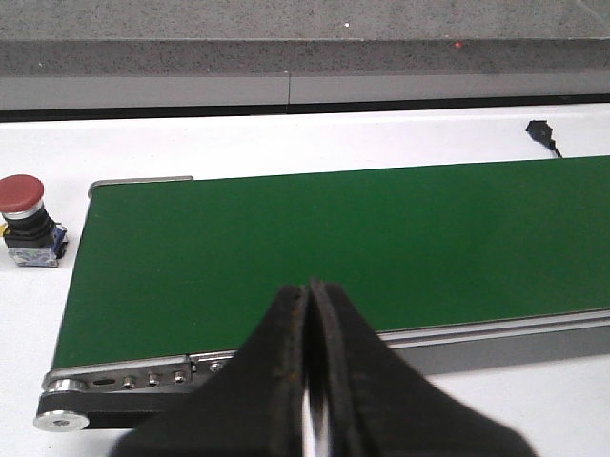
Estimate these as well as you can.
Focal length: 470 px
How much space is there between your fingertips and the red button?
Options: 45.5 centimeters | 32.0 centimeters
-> 32.0 centimeters
